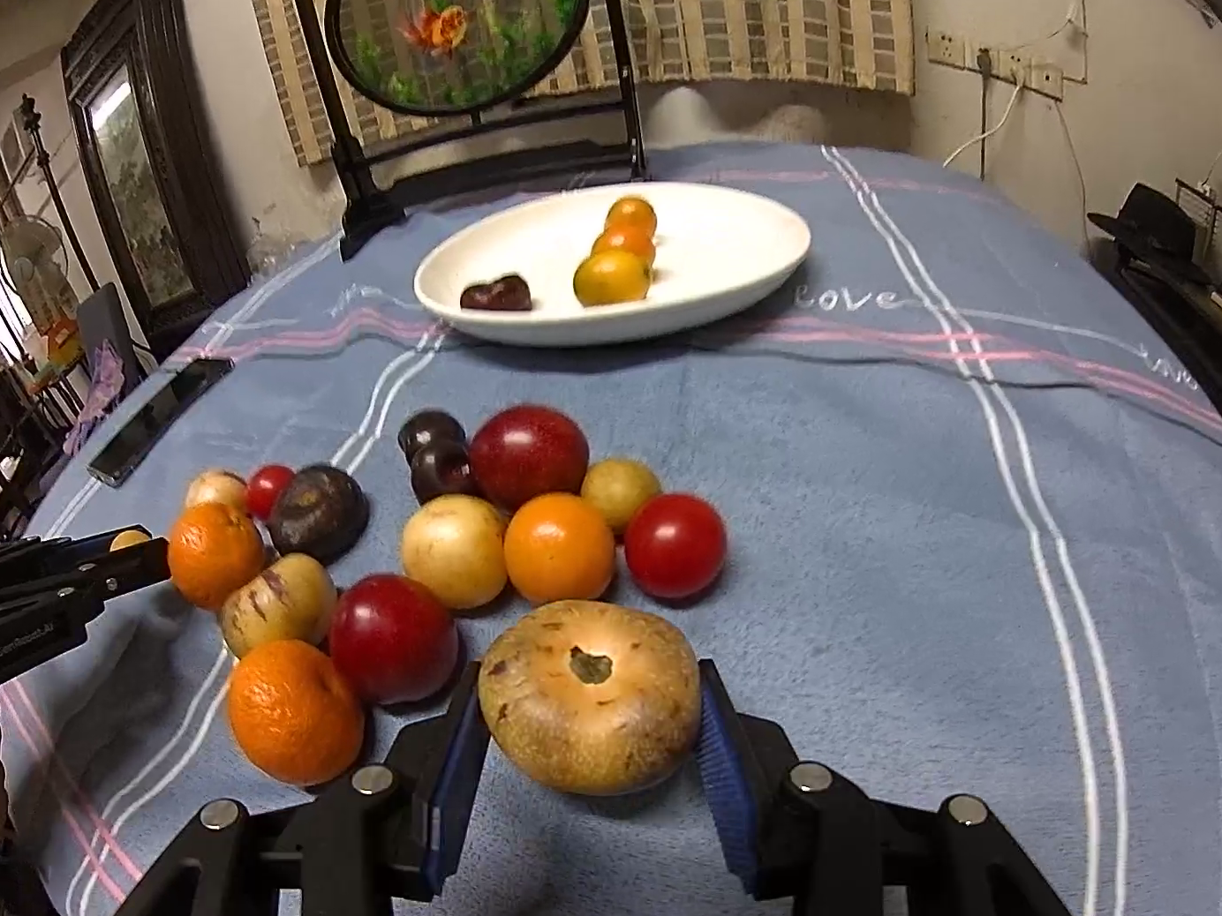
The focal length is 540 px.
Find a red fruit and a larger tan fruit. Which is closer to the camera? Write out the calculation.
Red fruit: pixel (677, 541), depth ≈ 15.4 cm
Larger tan fruit: pixel (589, 693), depth ≈ 9.8 cm
Comparison: 9.8 < 15.4
Closer to the camera: larger tan fruit
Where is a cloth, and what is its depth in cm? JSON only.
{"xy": [1010, 573], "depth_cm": 14.7}
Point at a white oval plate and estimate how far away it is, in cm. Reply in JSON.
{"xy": [726, 246], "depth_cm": 33.0}
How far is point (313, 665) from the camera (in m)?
0.138
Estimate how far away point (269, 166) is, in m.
1.095
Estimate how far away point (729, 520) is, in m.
0.185
